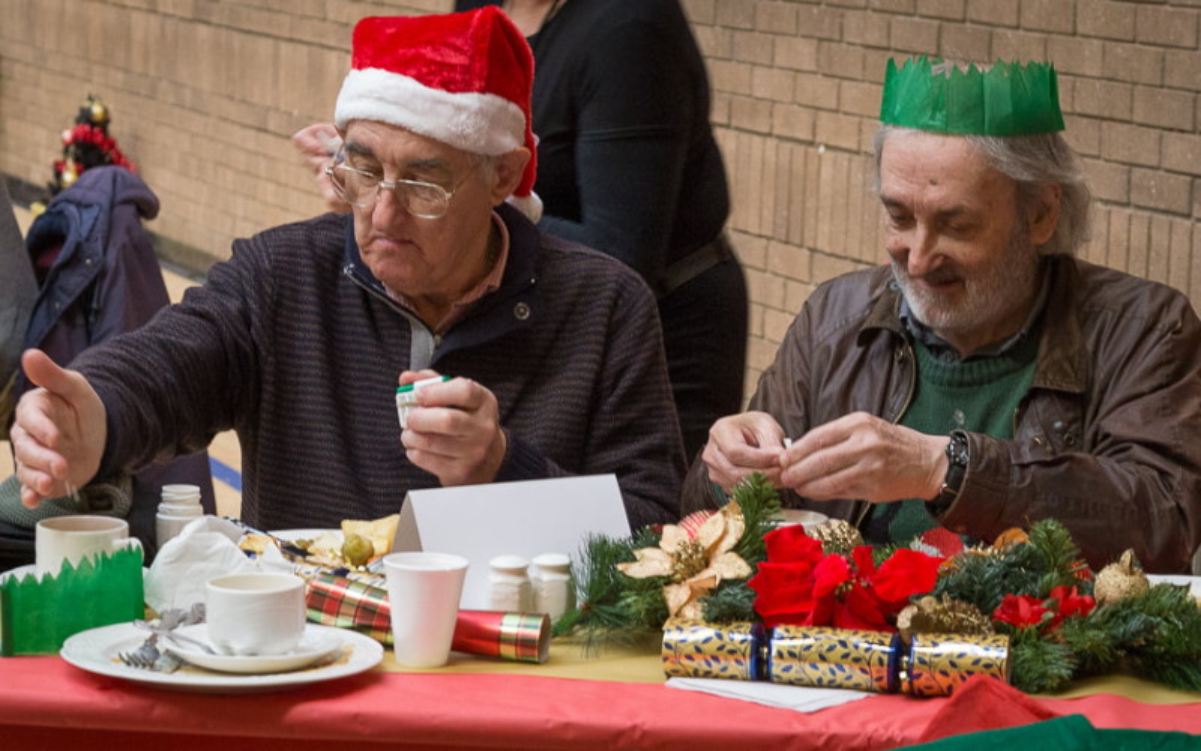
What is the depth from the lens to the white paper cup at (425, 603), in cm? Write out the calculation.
Edges: (425, 552), (425, 668)
Actual size across the view ≈ 13.5 cm
Apparent size = 668 - 552 = 116 px
Focal length ≈ 3410 px
Depth = focal length · actual size / apparent size = 3410 · 13.5 / 116 = 396.9 cm
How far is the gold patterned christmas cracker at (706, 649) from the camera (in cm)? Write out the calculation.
Edges: (660, 647), (763, 652)
Actual size across the view ≈ 11.9 cm
Apparent size = √((763 - 660)² + (652 - 647)²) = 103 px
Depth = focal length · actual size / apparent size = 3410 · 11.9 / 103 = 394.0 cm
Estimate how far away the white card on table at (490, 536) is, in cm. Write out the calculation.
Edges: (393, 551), (631, 531)
Actual size across the view ≈ 31.3 cm
Apparent size = √((631 - 393)² + (551 - 531)²) = 239 px
Depth = focal length · actual size / apparent size = 3410 · 31.3 / 239 = 446.6 cm
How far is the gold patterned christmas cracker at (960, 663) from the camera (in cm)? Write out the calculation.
Edges: (905, 663), (1009, 665)
Actual size across the view ≈ 11.7 cm
Apparent size = √((1009 - 905)² + (665 - 663)²) = 104 px
Depth = focal length · actual size / apparent size = 3410 · 11.7 / 104 = 383.6 cm
